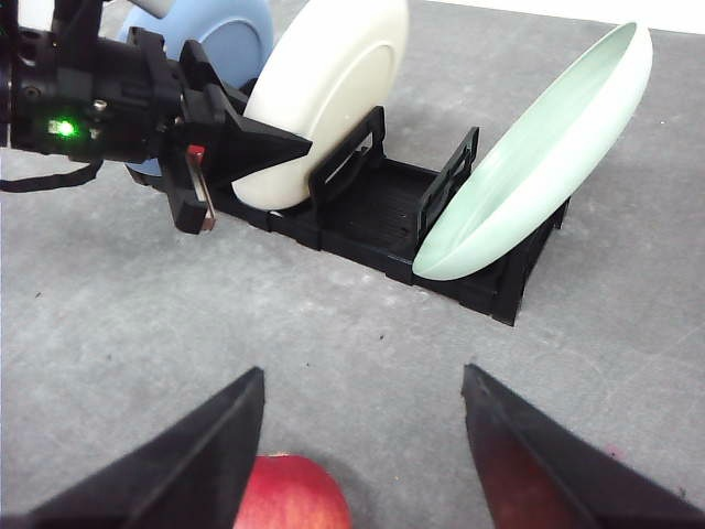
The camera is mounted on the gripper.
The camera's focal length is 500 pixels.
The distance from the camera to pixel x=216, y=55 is 40.7 centimeters.
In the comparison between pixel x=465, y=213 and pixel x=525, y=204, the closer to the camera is pixel x=525, y=204.
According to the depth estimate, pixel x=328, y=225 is 42.2 centimeters from the camera.
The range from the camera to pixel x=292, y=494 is 24.0 centimeters.
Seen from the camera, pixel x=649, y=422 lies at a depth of 29.9 centimeters.
